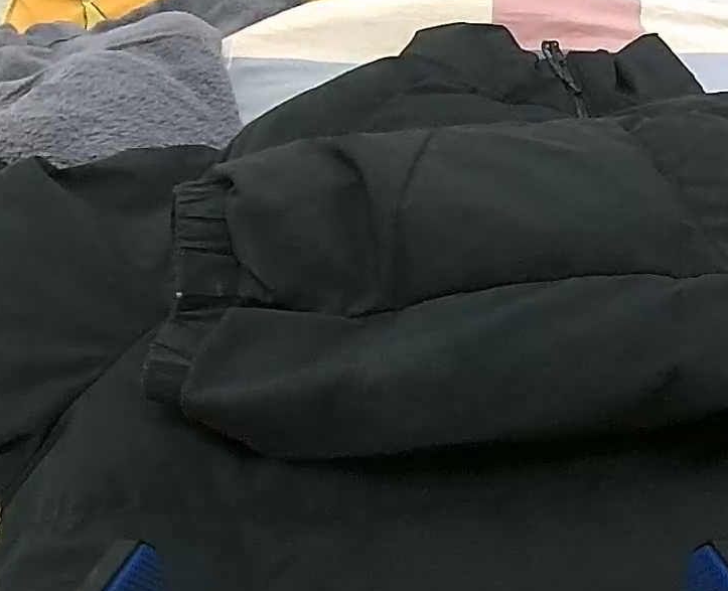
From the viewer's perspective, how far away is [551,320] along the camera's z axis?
166mm

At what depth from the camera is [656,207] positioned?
188mm

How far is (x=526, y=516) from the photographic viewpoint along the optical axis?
0.506ft

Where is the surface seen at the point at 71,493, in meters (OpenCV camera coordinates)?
(-0.099, 0.063, 0.184)

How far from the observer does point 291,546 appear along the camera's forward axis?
0.526ft

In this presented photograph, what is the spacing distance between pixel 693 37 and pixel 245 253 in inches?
24.68

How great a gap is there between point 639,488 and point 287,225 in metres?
0.138

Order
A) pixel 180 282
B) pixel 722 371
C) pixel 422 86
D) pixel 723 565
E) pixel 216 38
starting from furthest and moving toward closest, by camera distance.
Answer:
pixel 216 38, pixel 422 86, pixel 180 282, pixel 722 371, pixel 723 565

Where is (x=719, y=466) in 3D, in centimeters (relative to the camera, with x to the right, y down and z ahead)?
(10.4, 4.8, 15.5)

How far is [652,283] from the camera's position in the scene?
0.558 feet

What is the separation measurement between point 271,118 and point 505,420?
263mm

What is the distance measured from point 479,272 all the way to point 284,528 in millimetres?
95

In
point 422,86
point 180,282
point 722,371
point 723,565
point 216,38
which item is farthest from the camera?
point 216,38

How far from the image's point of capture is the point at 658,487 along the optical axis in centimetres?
15.3

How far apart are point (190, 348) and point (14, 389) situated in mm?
93

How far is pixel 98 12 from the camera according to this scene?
2.568ft

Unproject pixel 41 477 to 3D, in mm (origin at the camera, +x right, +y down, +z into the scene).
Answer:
(-118, 62, 196)

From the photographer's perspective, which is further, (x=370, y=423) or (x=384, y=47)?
(x=384, y=47)

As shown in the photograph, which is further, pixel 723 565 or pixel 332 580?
pixel 332 580

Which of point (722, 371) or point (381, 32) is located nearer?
point (722, 371)

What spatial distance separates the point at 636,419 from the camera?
0.153 m

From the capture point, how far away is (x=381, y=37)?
1.906 ft

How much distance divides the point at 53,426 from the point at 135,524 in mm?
73
